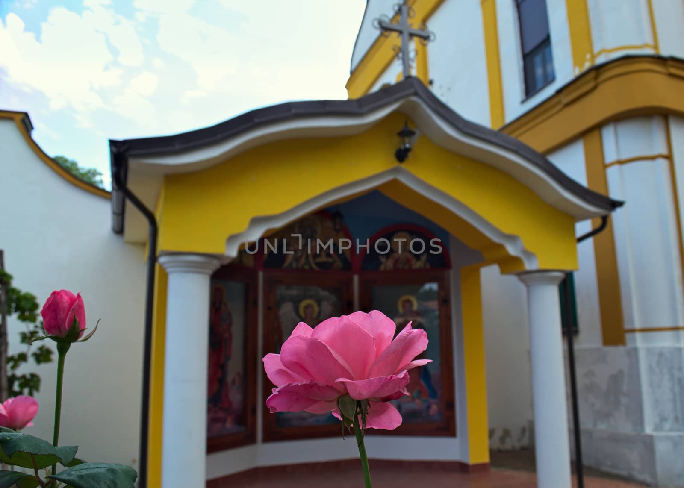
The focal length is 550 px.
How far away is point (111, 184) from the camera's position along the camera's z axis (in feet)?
17.5

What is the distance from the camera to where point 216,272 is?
688 centimetres

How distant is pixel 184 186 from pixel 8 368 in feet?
12.3

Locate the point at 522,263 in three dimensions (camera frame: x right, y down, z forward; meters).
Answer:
(1.95, 0.21, 5.95)

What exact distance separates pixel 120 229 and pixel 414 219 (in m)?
4.10

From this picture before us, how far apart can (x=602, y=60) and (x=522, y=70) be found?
208cm

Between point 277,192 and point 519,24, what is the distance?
24.2ft

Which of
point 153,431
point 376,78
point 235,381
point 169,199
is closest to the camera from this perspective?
point 169,199

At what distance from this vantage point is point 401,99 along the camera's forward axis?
5227 mm

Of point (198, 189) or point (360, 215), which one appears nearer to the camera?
point (198, 189)

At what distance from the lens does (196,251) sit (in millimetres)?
4590

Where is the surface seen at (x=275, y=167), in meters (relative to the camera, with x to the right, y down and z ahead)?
(-0.61, -0.70, 5.02)

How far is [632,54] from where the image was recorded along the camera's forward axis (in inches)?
297

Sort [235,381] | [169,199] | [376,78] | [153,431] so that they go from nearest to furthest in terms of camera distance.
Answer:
[169,199] → [153,431] → [235,381] → [376,78]

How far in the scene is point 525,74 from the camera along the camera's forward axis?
9.88 meters

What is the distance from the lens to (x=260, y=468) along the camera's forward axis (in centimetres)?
710

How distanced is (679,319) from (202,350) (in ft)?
19.6

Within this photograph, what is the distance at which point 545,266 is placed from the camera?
5.90m

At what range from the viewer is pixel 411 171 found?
546 cm

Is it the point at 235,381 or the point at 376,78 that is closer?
the point at 235,381

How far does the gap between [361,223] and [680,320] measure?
439 centimetres

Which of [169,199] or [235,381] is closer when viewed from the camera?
[169,199]

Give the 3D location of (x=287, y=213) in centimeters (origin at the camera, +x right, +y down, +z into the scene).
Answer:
(-50, -28, 504)
